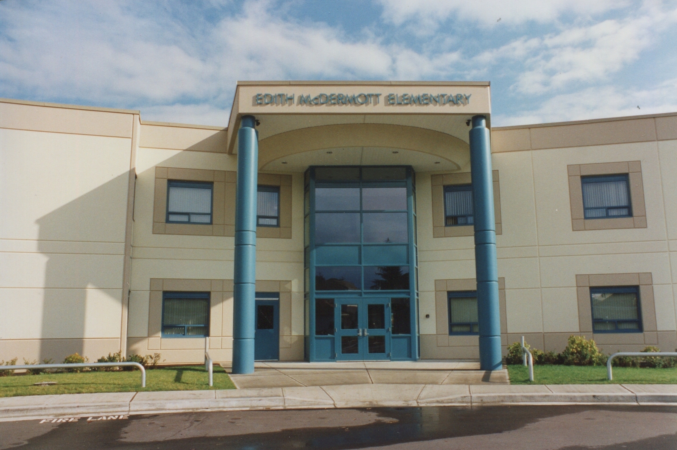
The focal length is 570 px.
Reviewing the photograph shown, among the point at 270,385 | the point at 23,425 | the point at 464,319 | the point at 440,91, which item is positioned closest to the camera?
the point at 23,425

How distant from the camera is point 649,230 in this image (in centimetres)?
1836

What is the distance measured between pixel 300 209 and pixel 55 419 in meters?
11.0

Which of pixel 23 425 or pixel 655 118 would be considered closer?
pixel 23 425

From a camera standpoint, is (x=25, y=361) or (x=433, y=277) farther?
(x=433, y=277)

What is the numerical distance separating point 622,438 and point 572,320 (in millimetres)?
10559

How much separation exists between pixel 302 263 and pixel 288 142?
14.1 ft

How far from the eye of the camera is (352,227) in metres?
19.2

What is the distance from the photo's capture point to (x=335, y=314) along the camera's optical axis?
18.6 meters

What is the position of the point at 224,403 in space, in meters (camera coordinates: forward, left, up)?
(11.53, 2.30, -3.60)

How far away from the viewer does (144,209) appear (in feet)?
61.0

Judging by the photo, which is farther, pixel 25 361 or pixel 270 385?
pixel 25 361

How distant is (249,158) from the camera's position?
15.9 meters

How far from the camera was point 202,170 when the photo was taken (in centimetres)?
1920

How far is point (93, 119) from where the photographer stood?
713 inches

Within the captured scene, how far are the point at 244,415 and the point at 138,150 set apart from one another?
434 inches

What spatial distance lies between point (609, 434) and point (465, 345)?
33.5 feet

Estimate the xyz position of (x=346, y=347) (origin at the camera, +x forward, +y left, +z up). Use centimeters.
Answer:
(1836, -27, -394)

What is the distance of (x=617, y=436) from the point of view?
339 inches

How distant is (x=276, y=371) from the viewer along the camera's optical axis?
50.7 feet

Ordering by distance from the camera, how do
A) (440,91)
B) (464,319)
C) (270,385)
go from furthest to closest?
(464,319) > (440,91) > (270,385)

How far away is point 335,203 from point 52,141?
907 centimetres

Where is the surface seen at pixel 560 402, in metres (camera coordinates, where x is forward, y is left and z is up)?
(11.71, -4.54, -3.63)
